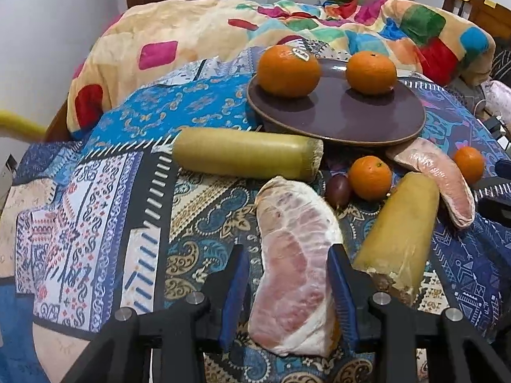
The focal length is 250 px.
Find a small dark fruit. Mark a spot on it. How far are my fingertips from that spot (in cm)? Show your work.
Where the fingertips would meet: at (289, 253), depth: about 13.1 cm
Small dark fruit: at (338, 189), depth: about 17.4 cm
Ahead = object depth - fingertip depth = 17.4 - 13.1 = 4.3 cm
Right of the fingertips: about 3.5 cm
Down from the fingertips: about -3.5 cm
Distance = sqrt(ahead^2 + right^2 + down^2) = sqrt(4.3^2 + 3.5^2 + (-3.5)^2) = 6.6 cm
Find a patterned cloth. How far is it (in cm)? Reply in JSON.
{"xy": [99, 207], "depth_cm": 16.4}
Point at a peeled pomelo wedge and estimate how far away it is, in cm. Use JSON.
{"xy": [295, 263], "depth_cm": 12.2}
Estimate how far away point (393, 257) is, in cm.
11.3
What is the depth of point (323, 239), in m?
0.12
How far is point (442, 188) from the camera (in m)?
0.17
